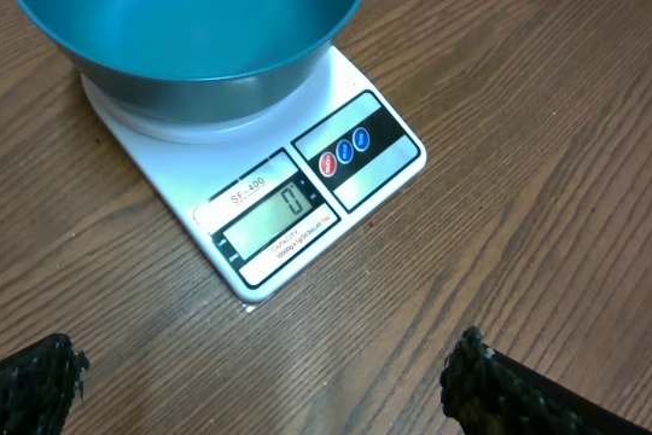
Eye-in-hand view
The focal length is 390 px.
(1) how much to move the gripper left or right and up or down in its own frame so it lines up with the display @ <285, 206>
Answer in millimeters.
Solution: The gripper should go 9 millimeters right and 21 millimeters down.
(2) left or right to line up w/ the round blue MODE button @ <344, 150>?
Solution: Should be right.
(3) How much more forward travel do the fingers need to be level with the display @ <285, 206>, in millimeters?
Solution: 137 millimeters more.
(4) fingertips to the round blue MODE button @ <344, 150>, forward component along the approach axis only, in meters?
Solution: About 0.165 meters, forward only.
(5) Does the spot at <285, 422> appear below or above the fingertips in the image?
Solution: The spot at <285, 422> appears below the fingertips in the image.
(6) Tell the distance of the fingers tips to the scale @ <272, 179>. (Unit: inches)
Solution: Distance is 5.7 inches.
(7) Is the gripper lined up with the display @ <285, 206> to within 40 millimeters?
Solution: yes
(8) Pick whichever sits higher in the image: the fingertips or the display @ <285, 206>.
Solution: The display @ <285, 206> is higher in the image.
